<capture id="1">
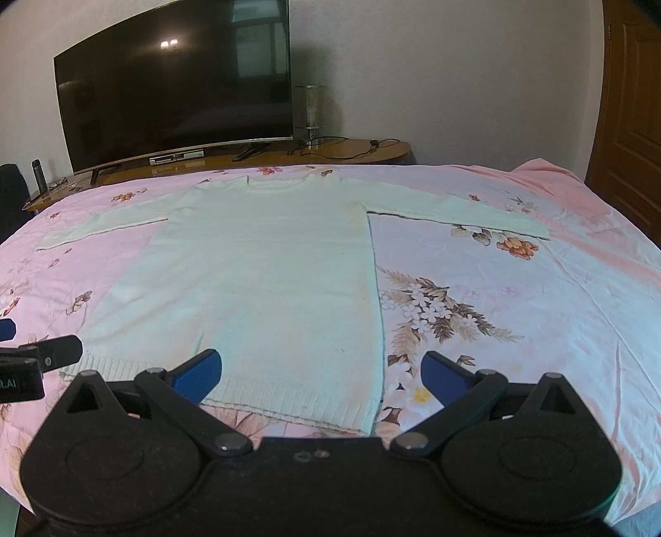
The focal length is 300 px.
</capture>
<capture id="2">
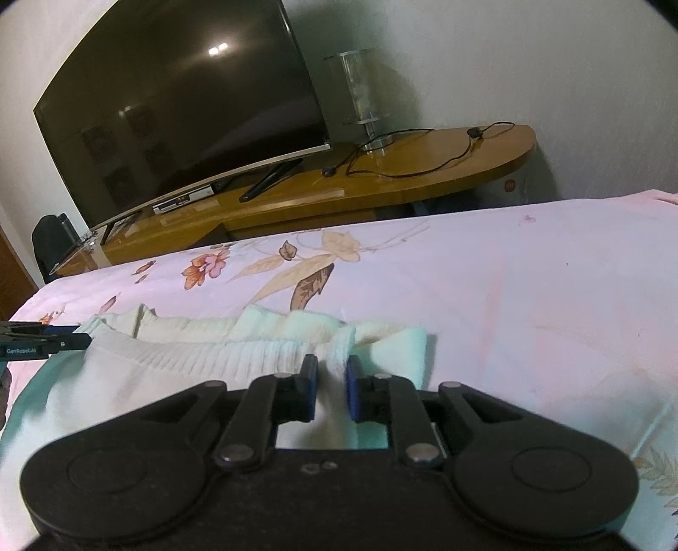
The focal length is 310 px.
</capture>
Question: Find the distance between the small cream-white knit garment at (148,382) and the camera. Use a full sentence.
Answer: The small cream-white knit garment at (148,382) lies at roughly 0.177 meters from the camera.

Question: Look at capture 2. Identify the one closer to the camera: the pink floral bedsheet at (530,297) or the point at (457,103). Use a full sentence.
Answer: Depth-wise, of the pink floral bedsheet at (530,297) and the point at (457,103), the nearer is the pink floral bedsheet at (530,297).

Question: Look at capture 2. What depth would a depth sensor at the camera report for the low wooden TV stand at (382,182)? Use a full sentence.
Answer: The distance between the camera and the low wooden TV stand at (382,182) comes out to 0.574 meters.

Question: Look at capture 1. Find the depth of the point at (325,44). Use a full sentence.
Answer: The estimated depth of the point at (325,44) from the camera is 1.069 meters.

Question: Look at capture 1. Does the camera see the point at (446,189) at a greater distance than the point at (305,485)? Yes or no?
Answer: Yes.

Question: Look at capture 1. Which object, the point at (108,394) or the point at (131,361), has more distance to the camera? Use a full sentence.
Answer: Ranking the point at (108,394) and the point at (131,361) by depth, the farther comes out as the point at (131,361).

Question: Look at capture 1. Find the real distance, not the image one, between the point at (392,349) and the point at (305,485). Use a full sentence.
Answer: Going straight from the point at (392,349) to the point at (305,485) covers 0.255 meters.

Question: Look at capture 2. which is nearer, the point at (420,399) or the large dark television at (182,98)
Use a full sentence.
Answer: Of the large dark television at (182,98) and the point at (420,399), the one nearer the lens is the point at (420,399).

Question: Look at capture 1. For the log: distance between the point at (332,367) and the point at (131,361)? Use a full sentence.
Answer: The point at (332,367) and the point at (131,361) are 0.206 meters apart.

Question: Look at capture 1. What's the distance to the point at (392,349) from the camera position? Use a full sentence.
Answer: The camera sees the point at (392,349) at a depth of 0.290 meters.

